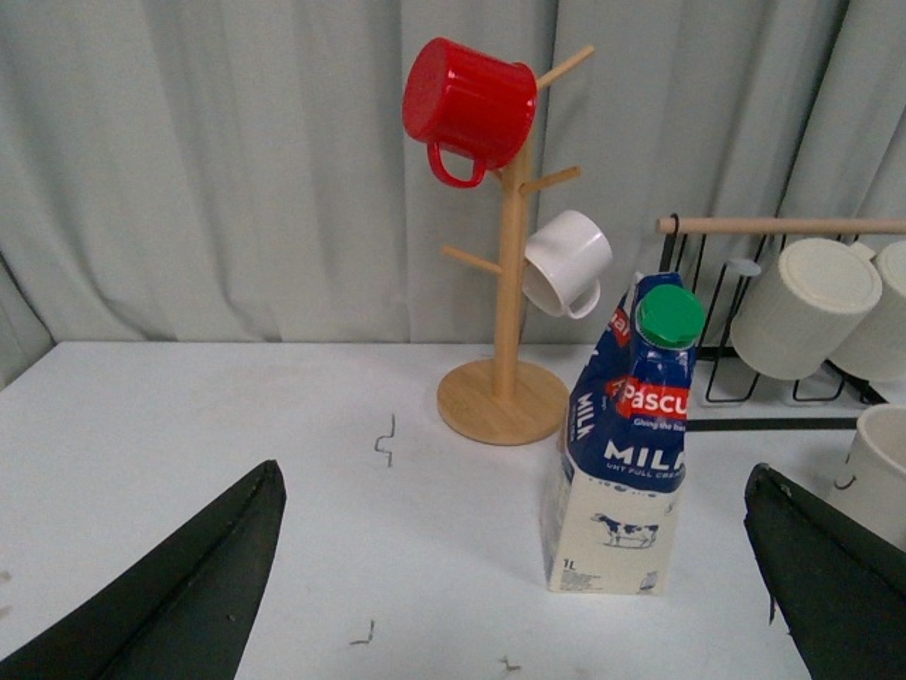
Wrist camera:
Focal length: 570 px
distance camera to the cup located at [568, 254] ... 47 centimeters
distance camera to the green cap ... 28 centimeters
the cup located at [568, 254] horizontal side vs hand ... right
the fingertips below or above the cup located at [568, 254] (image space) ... below
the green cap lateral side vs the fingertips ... right
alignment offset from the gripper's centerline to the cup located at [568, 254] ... right: 9 centimeters / down: 10 centimeters
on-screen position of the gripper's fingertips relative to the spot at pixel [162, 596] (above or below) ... above
